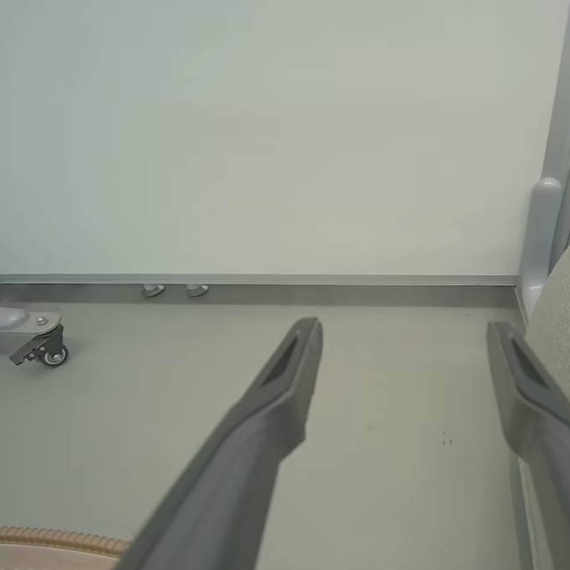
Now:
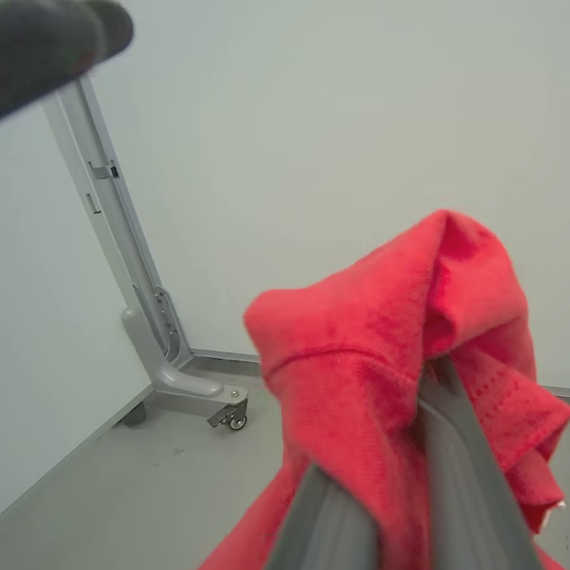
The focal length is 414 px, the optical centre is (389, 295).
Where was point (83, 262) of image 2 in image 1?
out of view
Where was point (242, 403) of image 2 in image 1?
[54, 331]
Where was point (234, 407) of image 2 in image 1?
[43, 337]
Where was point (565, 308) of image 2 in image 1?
[435, 177]
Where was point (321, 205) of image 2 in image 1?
[107, 50]
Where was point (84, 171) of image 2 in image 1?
out of view
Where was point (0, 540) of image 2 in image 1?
out of view
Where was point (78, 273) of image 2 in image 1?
out of view
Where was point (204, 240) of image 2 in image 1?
out of view
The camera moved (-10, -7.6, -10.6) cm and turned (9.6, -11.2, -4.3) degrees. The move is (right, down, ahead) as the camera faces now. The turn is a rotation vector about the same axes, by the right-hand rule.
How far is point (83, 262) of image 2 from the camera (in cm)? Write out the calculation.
Same point in image 1: out of view, so can't triangulate
Depth ≈ 66.2 cm
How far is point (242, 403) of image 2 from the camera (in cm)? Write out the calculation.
Same point in image 1: (54, 331)
Lens distortion: too large to triangulate
Depth ≈ 77.8 cm
